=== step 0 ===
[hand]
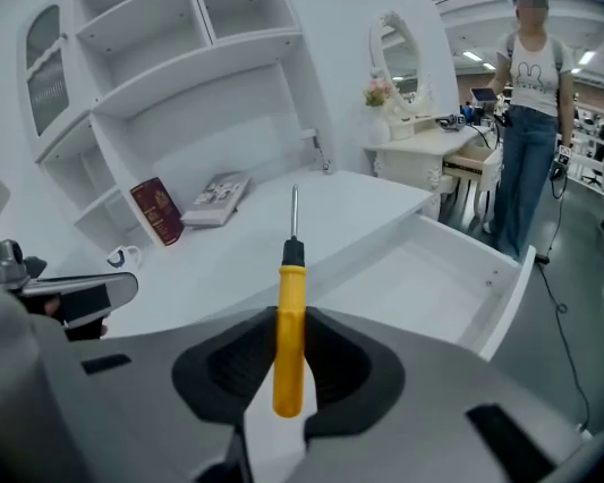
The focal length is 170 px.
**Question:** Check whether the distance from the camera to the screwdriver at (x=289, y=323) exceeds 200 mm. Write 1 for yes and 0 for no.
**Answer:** 0

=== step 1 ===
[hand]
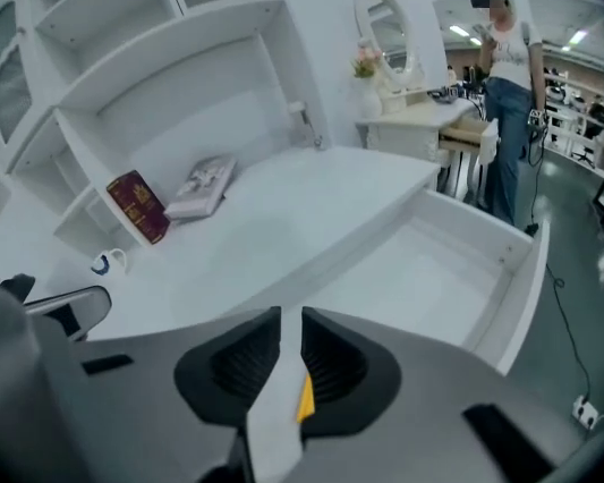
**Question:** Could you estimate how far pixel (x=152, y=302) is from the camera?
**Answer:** Roughly 262 mm from the viewpoint.

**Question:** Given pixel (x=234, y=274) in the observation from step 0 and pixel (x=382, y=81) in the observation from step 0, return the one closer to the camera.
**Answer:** It looks like pixel (x=234, y=274) in the observation from step 0 is nearer.

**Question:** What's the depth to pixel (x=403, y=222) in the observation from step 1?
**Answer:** It's roughly 388 mm from the lens.

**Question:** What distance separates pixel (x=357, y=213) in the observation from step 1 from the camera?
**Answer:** It's roughly 267 mm from the lens.

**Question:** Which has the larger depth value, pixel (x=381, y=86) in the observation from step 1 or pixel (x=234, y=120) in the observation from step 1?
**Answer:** Pixel (x=381, y=86) in the observation from step 1, I'd say.

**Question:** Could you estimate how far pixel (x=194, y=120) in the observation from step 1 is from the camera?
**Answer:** The camera is 484 mm from pixel (x=194, y=120) in the observation from step 1.

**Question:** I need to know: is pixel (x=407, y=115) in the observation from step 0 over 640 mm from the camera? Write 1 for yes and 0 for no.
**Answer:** 1

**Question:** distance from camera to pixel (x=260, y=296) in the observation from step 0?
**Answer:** Around 262 mm.

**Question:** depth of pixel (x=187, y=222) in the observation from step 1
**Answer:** I'd estimate 465 mm.

